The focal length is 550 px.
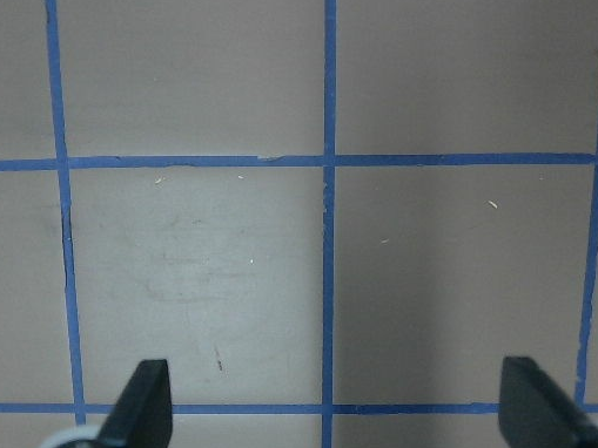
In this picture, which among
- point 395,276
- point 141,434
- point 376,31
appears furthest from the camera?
point 395,276

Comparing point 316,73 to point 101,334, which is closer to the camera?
point 316,73

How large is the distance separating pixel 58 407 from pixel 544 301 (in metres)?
0.476

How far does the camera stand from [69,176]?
1.627 ft

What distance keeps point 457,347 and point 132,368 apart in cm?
31.1

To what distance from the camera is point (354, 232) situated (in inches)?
19.75

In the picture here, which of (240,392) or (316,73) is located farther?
(240,392)

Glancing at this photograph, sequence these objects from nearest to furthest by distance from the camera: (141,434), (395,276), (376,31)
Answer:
(141,434)
(376,31)
(395,276)

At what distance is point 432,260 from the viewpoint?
50.5 cm

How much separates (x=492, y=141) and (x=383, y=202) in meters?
0.109

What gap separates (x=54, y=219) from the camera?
0.502 m

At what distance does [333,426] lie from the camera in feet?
1.737

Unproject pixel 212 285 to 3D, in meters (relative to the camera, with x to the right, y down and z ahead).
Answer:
(-0.081, 0.058, 0.510)

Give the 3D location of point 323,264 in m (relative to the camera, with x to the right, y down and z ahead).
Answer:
(0.023, 0.037, 0.506)

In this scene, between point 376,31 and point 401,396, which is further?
point 401,396

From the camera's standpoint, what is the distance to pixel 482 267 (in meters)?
0.505

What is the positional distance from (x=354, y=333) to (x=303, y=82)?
235 millimetres

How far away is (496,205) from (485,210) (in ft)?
0.033

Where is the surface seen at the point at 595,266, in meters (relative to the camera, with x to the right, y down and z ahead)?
(0.272, 0.039, 0.504)

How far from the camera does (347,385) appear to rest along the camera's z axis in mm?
524

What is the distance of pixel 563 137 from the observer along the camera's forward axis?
1.598 feet

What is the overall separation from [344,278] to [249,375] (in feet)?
0.432

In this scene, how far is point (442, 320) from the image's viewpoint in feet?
1.684
